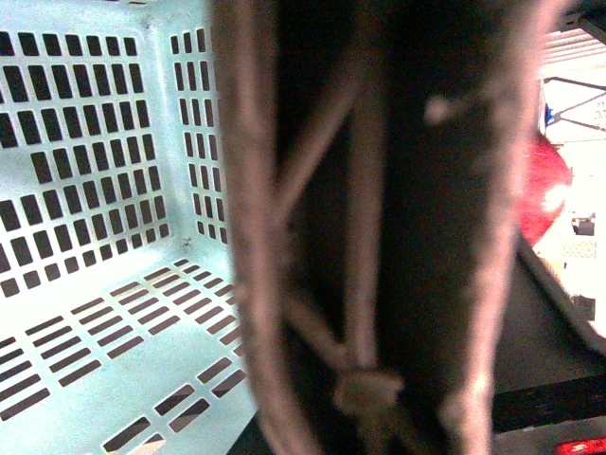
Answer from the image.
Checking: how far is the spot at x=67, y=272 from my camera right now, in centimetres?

About 27.2 cm.

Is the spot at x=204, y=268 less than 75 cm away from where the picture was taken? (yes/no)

Yes.

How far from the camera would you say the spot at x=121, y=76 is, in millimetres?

About 265 mm.

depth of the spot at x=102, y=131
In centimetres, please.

About 26.9 cm.

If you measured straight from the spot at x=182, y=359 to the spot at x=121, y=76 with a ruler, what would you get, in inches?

About 7.8 in.

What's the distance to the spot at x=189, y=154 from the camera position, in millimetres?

About 297 mm.

